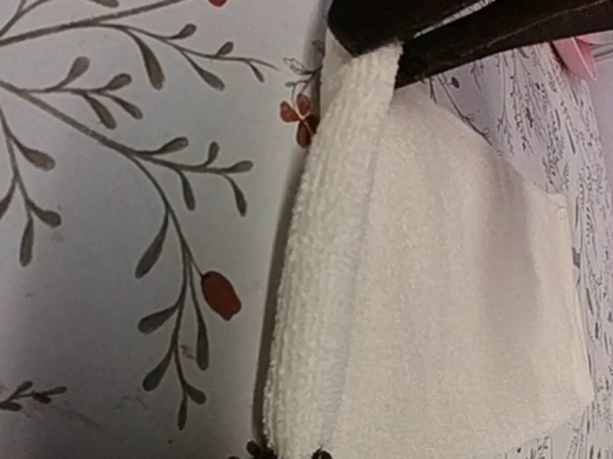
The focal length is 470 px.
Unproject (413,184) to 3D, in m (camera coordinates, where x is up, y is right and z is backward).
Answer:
(0.014, 0.033, -0.143)

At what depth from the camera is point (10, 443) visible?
0.06m

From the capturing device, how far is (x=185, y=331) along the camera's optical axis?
0.09 metres

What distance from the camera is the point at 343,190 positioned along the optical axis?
0.10 metres

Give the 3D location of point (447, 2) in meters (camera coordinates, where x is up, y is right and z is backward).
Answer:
(0.050, 0.031, -0.092)

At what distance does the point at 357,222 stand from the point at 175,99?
0.05 metres

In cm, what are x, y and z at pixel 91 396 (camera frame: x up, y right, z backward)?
(-3.0, -3.8, -7.4)

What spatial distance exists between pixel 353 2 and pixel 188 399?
9.8cm

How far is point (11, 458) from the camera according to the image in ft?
0.20

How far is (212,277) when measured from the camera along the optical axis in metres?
0.10

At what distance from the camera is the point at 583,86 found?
1.769 ft

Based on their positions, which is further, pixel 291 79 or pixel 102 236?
pixel 291 79

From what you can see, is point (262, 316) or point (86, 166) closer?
point (86, 166)

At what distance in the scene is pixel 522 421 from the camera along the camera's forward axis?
18.2 centimetres

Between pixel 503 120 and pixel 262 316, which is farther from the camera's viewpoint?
pixel 503 120

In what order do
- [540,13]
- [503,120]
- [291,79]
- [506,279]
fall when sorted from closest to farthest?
[540,13] < [291,79] < [506,279] < [503,120]

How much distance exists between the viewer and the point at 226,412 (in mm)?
93

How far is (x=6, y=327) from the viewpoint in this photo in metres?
0.07

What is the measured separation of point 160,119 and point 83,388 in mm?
56

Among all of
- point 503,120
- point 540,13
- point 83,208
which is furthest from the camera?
point 503,120

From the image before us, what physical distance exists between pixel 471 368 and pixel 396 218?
63 millimetres

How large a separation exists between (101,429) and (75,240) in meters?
0.03

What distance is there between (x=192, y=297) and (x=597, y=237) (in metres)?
0.44
